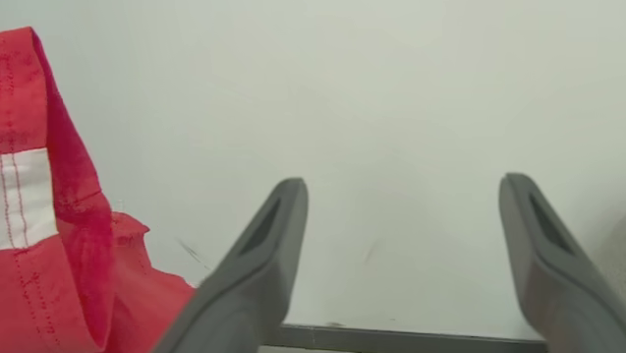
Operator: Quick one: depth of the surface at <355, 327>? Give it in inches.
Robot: approximately 27.6 inches
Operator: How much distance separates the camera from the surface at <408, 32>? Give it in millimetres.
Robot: approximately 467 millimetres
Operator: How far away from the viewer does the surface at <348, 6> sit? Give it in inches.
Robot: approximately 18.6 inches
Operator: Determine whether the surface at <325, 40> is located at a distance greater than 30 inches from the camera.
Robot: no
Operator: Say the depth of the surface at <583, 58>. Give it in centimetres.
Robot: approximately 42.8 centimetres
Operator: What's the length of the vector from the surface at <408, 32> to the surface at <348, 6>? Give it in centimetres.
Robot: approximately 6.4 centimetres
